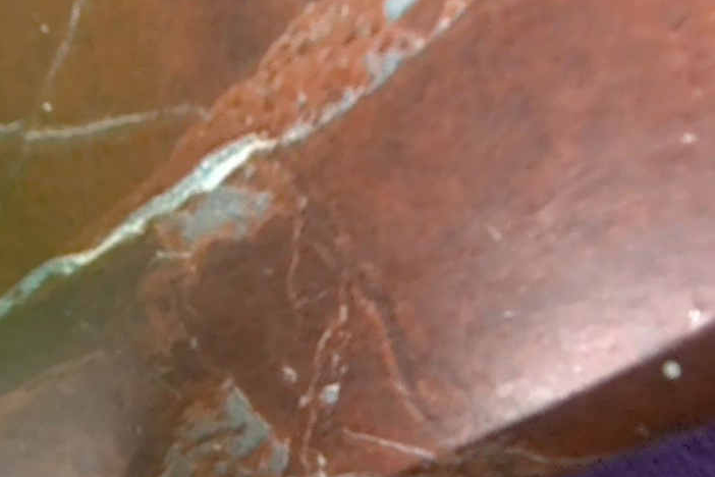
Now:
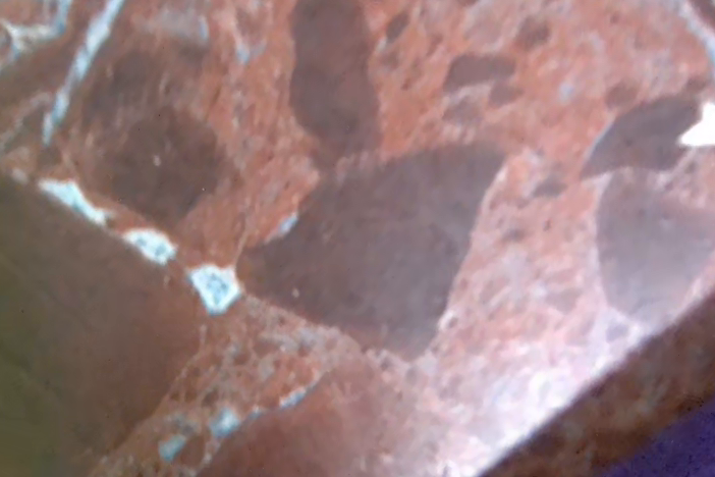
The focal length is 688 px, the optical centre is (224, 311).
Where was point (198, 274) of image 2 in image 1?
out of view
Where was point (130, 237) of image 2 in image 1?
out of view
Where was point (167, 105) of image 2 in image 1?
out of view
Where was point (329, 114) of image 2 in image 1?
out of view
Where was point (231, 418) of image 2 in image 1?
out of view
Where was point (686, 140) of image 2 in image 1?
out of view
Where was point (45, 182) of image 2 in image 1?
out of view
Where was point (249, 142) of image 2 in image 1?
out of view
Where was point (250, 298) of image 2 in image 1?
out of view
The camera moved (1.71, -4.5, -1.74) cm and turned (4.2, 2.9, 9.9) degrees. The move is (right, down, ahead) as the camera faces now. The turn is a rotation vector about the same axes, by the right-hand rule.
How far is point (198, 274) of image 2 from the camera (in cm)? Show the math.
In image 1: out of view, so can't triangulate
Depth by eye ≈ 8.8 cm
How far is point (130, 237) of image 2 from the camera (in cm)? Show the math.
In image 1: out of view, so can't triangulate
Depth by eye ≈ 8.7 cm
